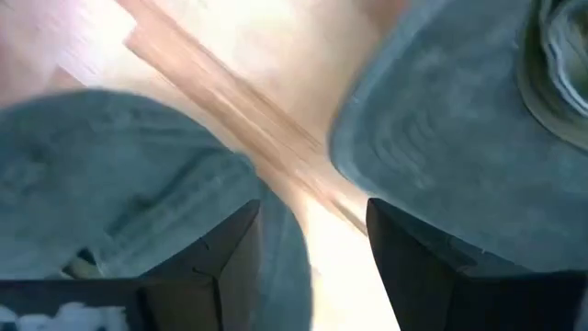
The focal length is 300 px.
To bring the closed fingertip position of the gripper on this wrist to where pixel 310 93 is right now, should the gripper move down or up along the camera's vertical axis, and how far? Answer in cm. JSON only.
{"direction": "up", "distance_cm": 5.4}

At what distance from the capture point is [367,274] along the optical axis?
0.182 meters

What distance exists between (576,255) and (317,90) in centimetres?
16.5

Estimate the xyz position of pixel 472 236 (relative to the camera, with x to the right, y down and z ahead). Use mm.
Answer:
(98, 38, 160)

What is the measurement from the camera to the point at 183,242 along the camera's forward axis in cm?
17.4

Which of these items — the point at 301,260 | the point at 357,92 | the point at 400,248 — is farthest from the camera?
the point at 301,260

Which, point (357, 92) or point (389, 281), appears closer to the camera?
point (389, 281)

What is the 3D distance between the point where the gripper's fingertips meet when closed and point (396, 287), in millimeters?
35

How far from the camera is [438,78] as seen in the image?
0.133 meters

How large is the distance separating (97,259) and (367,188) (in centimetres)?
16.6

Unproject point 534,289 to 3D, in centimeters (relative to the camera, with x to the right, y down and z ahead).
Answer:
(3.5, 1.8, 4.3)

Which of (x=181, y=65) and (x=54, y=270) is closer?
(x=181, y=65)

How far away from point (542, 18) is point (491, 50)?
0.064ft

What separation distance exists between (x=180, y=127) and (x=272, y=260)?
9.5cm

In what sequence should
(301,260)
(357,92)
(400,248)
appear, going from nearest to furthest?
(400,248) < (357,92) < (301,260)

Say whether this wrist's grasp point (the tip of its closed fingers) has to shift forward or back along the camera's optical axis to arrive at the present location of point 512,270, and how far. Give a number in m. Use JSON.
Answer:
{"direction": "back", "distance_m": 0.050}

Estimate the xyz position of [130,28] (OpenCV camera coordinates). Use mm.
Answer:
(-76, -64, 137)

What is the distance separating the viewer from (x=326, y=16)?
0.428 feet

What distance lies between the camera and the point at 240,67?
141mm

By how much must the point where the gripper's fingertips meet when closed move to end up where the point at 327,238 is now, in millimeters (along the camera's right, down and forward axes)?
(10, 24, 66)

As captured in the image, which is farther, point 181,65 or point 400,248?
point 181,65

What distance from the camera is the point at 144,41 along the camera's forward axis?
0.139 m

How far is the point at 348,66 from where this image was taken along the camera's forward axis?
0.453ft

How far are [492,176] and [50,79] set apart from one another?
22.8 cm

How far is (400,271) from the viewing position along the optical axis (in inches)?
3.22

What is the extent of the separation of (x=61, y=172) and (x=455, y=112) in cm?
20.6

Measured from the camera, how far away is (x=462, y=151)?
0.474ft
